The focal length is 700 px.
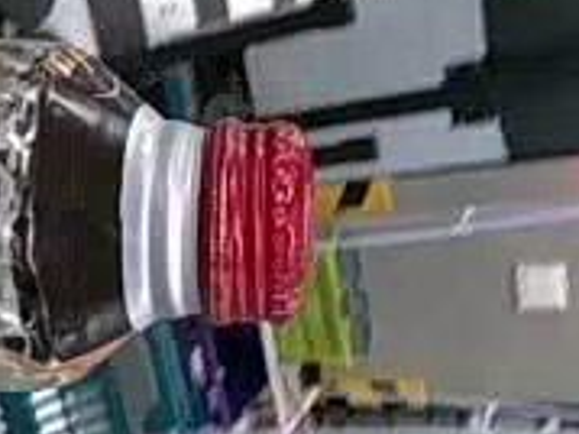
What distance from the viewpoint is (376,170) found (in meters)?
2.183

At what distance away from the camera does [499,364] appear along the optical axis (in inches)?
85.50

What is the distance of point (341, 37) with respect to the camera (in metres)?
2.158

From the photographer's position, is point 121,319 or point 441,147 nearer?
point 121,319

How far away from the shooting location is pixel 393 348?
2.285m

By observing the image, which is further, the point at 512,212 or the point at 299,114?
the point at 512,212

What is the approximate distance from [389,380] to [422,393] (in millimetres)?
114

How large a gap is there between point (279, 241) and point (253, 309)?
1.4 centimetres

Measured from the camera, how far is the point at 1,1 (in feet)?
5.497

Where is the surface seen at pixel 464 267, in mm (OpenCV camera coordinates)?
(506, 147, 2146)

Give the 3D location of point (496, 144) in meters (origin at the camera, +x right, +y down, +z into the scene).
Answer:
(0.574, -0.206, 2.054)

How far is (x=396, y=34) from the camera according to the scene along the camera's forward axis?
2.101m

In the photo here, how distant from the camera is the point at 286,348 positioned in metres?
2.049

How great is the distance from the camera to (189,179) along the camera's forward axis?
0.131m

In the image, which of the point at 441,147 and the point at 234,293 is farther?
the point at 441,147

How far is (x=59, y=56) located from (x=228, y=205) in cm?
4.1

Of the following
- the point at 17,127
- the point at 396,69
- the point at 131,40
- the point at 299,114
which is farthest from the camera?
the point at 131,40

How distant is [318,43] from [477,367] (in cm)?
109.5

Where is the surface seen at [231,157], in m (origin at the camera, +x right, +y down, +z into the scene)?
(-0.011, -0.011, 0.132)

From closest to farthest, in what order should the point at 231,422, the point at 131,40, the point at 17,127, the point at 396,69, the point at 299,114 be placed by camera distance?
the point at 17,127
the point at 299,114
the point at 231,422
the point at 396,69
the point at 131,40

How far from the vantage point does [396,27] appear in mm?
2100

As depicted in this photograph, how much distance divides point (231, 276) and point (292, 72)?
2.145 m

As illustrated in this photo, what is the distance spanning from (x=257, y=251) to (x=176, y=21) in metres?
2.689
